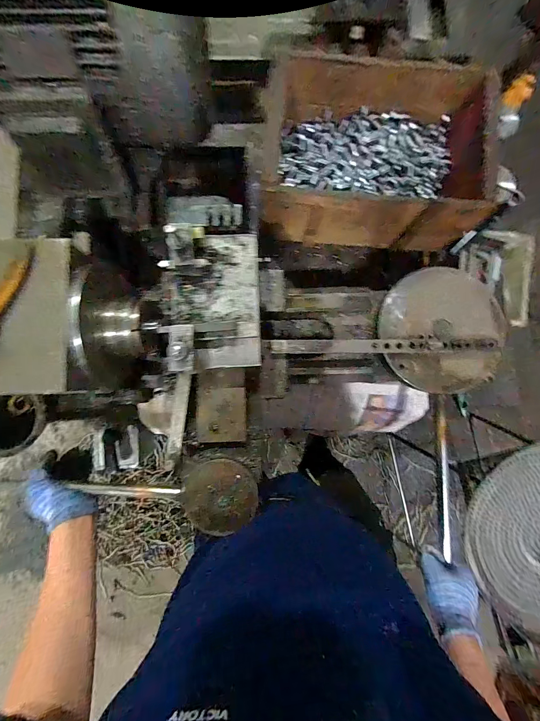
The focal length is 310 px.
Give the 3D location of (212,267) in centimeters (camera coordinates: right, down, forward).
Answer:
(-7.7, -12.4, 41.1)

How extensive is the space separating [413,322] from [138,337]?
15.31 inches

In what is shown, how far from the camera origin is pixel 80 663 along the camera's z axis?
321mm

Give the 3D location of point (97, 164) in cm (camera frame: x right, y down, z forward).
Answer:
(-25.2, -28.6, 45.3)

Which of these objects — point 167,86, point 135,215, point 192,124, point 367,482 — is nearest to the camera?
point 167,86

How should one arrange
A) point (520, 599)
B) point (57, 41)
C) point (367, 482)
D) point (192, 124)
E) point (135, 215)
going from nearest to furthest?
point (57, 41)
point (192, 124)
point (135, 215)
point (520, 599)
point (367, 482)

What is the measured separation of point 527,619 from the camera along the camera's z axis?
0.622 metres

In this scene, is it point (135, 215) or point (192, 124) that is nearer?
point (192, 124)

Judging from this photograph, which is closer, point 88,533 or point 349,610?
point 349,610

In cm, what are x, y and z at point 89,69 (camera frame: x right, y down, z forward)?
(-21.8, -35.2, 37.4)

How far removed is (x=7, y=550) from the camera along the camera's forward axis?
1.781ft

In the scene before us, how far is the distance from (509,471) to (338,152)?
0.728m

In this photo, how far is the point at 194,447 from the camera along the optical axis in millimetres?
438

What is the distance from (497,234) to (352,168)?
0.299 m

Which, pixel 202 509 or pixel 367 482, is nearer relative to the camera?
pixel 202 509

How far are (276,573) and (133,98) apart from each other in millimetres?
649

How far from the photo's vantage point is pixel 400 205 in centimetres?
48.6

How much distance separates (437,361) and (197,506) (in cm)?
40.1

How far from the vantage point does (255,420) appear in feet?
1.494

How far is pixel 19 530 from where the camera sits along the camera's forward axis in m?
0.571

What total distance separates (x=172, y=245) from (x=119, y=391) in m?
0.238

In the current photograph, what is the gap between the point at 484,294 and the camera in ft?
1.566

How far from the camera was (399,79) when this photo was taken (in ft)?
1.810
